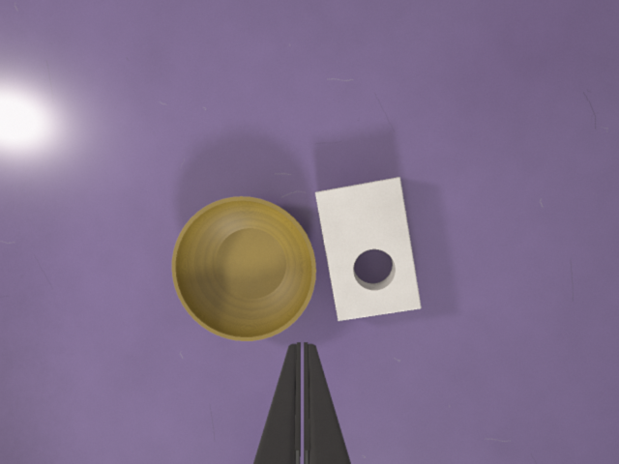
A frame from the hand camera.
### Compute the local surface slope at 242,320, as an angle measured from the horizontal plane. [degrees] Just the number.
45

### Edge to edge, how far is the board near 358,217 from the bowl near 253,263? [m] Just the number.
0.007

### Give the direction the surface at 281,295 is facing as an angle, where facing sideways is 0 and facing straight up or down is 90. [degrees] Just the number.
57

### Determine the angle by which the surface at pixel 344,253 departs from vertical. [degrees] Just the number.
90

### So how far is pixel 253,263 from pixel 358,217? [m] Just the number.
0.069

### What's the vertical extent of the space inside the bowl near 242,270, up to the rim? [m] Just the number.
0.020

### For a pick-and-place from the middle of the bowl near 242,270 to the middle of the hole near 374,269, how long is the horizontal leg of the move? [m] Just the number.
0.071

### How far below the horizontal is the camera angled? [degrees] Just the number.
82

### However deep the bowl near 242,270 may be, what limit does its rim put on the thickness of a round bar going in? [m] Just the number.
0.076

